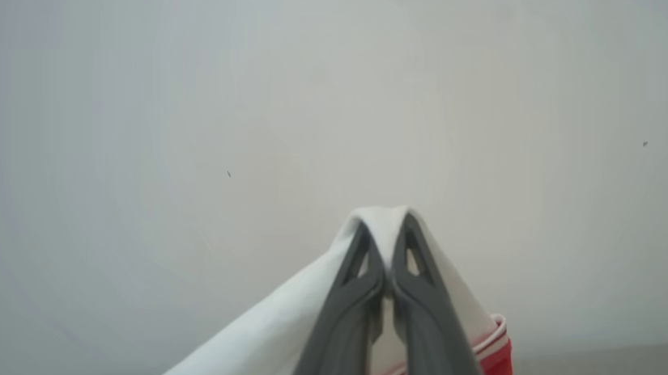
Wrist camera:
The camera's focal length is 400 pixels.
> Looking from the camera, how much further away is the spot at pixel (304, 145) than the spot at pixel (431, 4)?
The spot at pixel (304, 145) is 0.088 m farther back.
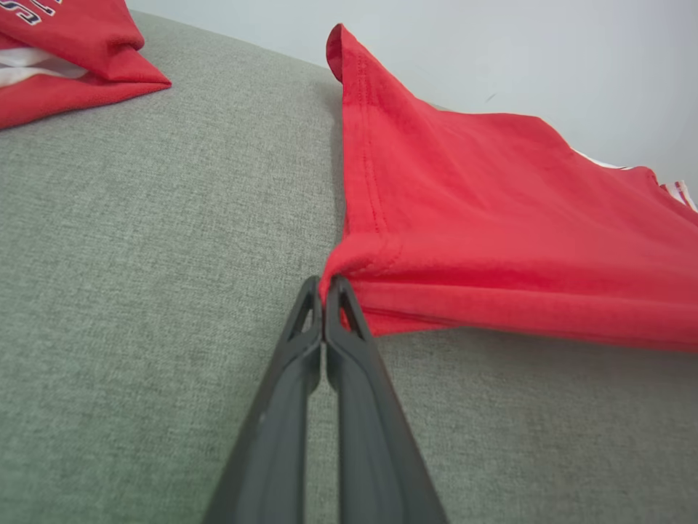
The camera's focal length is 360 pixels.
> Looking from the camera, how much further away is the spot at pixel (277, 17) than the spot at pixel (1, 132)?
The spot at pixel (277, 17) is 0.344 m farther back.
